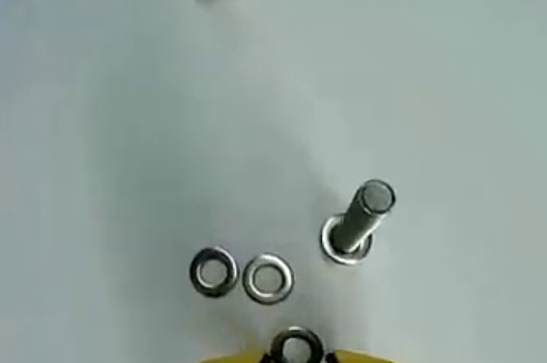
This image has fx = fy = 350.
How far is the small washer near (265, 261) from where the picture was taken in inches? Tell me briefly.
About 5in.
